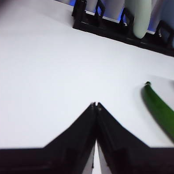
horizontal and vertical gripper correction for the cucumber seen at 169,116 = 12 cm right / 11 cm down.
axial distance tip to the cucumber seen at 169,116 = 16 cm.
